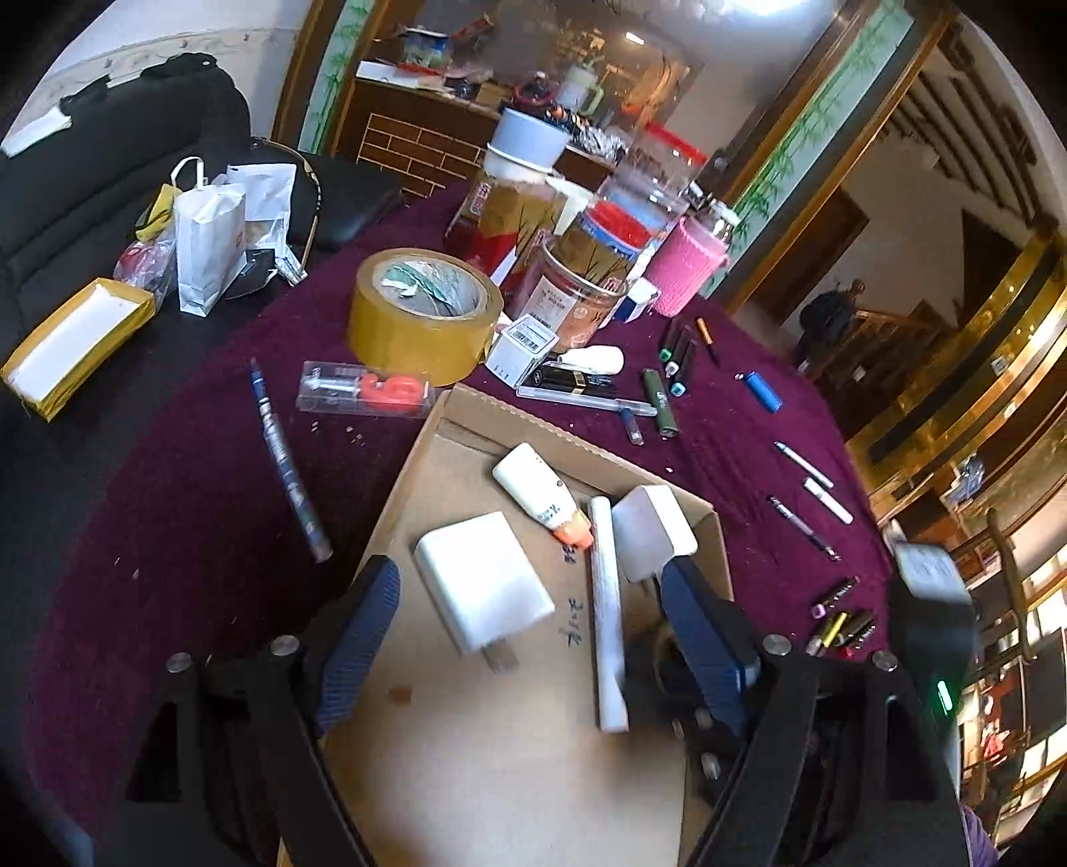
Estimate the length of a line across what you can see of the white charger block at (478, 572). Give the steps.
Physical size: about 5.7 cm
Endpoints: (455, 524), (509, 635)
Size in the image = sqrt((509 - 455)^2 + (635 - 524)^2) = 123 px
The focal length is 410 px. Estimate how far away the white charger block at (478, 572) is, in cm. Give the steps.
Depth = focal length * physical size / size in the image = 410 * 5.7 / 123 = 19.0 cm
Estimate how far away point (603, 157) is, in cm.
94.4
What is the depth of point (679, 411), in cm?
41.0
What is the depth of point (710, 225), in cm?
45.1
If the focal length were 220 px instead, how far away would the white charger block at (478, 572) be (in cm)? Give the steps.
Depth = focal length * physical size / size in the image = 220 * 5.7 / 123 = 10.2 cm
